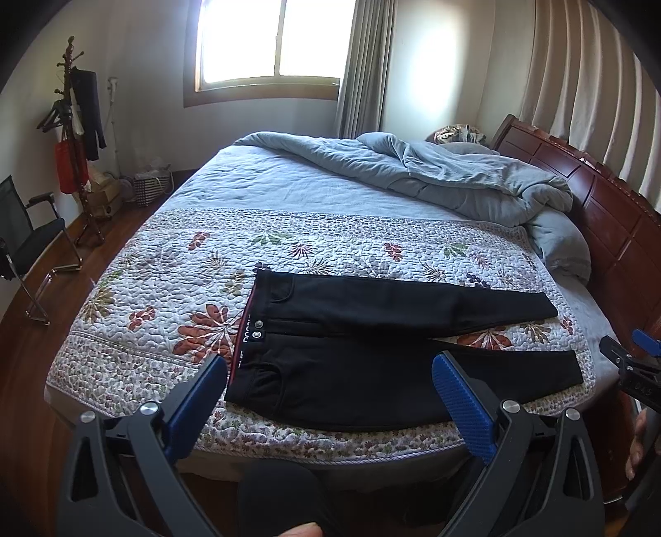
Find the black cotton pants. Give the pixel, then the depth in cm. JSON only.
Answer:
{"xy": [372, 355], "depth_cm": 46.7}

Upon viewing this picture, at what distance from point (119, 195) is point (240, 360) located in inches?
97.45

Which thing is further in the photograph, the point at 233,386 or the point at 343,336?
the point at 343,336

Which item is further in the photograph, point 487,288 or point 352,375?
point 487,288

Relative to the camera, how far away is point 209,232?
0.741 meters

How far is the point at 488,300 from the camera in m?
0.607

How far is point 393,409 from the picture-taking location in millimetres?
390

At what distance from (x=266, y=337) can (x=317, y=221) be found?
0.514 m

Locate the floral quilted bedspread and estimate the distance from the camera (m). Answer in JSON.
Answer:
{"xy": [165, 289], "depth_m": 0.536}

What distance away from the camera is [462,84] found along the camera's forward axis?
5.153 ft

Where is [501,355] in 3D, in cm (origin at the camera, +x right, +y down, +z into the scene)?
(40.9, 17.9, 48.2)

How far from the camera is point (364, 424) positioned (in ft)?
1.209

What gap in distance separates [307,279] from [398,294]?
0.225m

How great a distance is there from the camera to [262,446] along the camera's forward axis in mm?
330

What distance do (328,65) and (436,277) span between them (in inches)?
81.39

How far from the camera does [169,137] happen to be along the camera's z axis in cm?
175.2

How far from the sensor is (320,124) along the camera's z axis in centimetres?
187.0

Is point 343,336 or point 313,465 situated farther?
point 343,336

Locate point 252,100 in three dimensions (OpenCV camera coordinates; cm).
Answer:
(-65.4, -152.5, 167.7)
